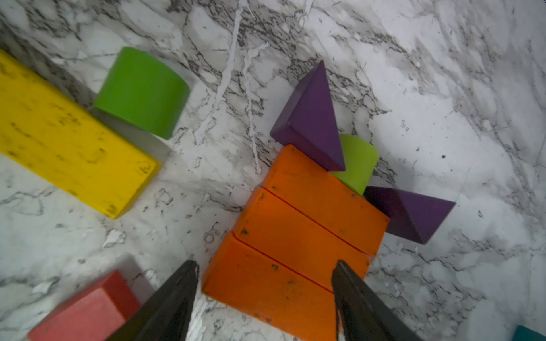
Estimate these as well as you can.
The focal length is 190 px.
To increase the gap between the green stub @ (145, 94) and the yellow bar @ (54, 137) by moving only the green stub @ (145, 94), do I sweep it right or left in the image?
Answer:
right
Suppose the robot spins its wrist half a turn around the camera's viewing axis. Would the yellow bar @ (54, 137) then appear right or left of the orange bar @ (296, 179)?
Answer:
right
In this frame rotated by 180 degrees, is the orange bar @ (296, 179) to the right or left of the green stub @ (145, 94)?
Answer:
left
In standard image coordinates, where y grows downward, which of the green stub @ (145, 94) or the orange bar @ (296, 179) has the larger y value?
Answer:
the orange bar
